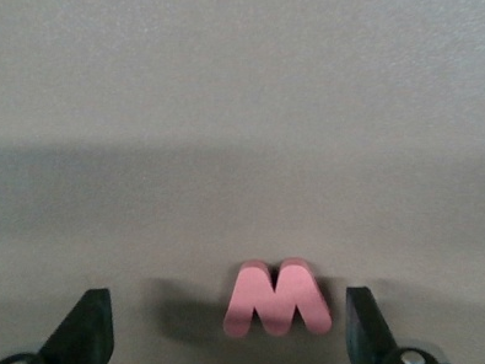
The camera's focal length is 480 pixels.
the move, not forward, that aims the claw at the red letter at (x=297, y=290), in inches? Positive means left and up.
Answer: (-0.9, 0.3)
How far is the red letter at (x=297, y=290) from where the picture was taken, in inches?
Answer: 6.1
